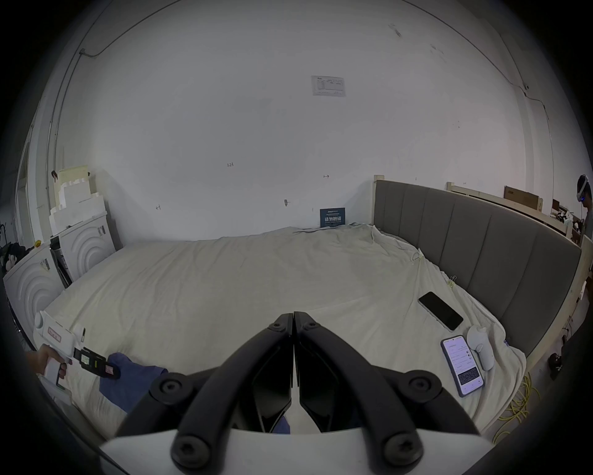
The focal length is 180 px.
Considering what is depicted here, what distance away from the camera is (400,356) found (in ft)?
0.929

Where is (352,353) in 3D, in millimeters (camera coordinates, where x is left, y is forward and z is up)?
(-23, 61, -49)

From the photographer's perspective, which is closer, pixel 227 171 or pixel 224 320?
pixel 224 320

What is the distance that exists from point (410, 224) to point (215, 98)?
1351 mm

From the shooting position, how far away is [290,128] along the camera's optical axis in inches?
37.67

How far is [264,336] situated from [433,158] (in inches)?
64.66

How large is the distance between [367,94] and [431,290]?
48.61 inches

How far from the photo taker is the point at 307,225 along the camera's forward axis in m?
1.183

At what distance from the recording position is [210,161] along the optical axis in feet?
3.230

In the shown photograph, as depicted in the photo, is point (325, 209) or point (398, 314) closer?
point (398, 314)

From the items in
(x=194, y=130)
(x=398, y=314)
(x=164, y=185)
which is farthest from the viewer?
(x=164, y=185)

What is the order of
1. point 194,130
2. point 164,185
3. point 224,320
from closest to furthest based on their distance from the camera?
point 224,320 → point 194,130 → point 164,185

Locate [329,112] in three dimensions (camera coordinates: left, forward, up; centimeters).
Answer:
(-20.7, 92.9, 80.6)

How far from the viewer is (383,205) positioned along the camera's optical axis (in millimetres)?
933

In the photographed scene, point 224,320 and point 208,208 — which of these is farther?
point 208,208

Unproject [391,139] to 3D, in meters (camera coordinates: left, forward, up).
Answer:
(-0.672, 1.001, 0.693)

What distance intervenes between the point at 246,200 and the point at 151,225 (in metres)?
0.840

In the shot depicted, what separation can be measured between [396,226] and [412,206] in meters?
0.163

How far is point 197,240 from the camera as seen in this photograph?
3.799ft

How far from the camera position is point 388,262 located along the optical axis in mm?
619

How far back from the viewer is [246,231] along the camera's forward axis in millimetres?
1164

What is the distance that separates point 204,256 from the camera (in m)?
0.811

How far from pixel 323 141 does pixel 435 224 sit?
0.814 m
